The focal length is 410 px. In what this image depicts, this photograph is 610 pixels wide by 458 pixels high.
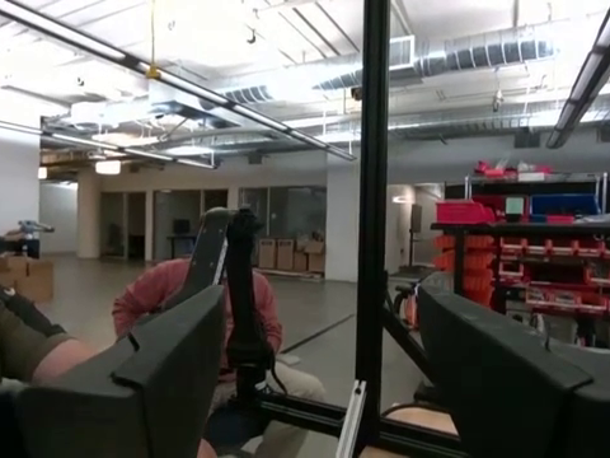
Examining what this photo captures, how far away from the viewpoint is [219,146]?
217.04 inches

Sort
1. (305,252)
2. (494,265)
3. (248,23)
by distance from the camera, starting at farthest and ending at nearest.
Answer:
1. (305,252)
2. (248,23)
3. (494,265)

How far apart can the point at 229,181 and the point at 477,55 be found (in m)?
3.369

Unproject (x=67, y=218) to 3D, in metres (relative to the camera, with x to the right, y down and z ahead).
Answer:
(-3.188, -0.145, 5.295)

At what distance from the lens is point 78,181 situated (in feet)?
17.799

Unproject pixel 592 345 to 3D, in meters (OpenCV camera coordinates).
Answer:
(1.341, 0.545, 1.983)

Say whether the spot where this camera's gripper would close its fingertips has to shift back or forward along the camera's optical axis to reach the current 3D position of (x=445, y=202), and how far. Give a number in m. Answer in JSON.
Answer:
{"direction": "forward", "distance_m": 2.474}

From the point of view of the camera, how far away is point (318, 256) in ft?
18.594

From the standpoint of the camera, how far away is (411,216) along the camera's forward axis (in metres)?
5.138

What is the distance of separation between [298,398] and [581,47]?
11.960 feet

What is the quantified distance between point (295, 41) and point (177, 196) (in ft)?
9.148

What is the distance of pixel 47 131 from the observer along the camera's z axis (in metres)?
5.053

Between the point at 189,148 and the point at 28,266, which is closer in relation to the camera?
the point at 28,266

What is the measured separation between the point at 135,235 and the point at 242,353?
17.195ft

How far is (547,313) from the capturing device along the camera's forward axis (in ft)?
7.021

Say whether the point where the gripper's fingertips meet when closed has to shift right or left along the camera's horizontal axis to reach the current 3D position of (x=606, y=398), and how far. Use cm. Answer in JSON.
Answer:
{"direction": "right", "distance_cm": 3.5}

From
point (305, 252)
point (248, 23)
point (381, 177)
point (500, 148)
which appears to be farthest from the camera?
point (305, 252)

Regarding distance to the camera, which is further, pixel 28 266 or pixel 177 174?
pixel 177 174

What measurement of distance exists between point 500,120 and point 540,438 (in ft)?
16.699

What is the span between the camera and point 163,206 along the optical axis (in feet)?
18.157

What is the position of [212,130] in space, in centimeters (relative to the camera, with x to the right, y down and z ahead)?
(-125.4, -132.8, 547.3)

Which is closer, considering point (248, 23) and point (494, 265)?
point (494, 265)

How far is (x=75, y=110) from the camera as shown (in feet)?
16.031

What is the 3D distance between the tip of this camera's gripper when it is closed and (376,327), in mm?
597

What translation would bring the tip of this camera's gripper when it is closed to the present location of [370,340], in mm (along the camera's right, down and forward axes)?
(102, 164, 572)

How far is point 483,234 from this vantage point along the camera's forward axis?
8.102 ft

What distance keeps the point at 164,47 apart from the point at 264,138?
6.799ft
